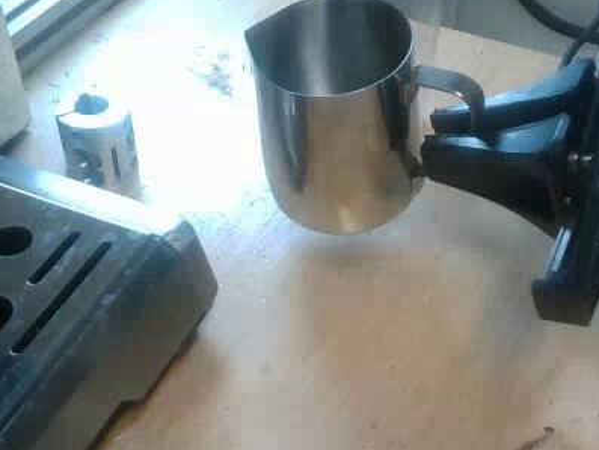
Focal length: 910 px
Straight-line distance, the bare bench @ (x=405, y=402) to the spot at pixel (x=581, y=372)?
3.4 inches.

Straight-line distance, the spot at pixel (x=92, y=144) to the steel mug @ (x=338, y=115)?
6.6 inches.

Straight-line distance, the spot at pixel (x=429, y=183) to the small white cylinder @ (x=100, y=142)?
7.2 inches.

